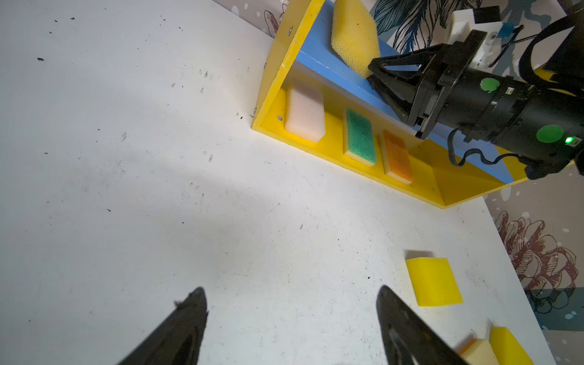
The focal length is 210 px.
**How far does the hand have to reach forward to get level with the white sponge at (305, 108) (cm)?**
32.0

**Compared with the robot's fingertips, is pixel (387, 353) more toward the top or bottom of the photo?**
Bottom

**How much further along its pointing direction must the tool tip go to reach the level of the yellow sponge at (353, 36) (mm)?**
243

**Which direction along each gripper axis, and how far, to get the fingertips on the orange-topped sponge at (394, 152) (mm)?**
right: 238 / down: 71 / forward: 371

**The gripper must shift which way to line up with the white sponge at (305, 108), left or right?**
right

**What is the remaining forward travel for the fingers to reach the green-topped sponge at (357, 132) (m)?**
0.357

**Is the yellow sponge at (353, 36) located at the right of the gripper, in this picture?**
Yep

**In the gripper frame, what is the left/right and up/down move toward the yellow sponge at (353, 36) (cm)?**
right: 8.3 / up: 12.1

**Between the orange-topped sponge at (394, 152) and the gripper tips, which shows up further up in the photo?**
The orange-topped sponge at (394, 152)

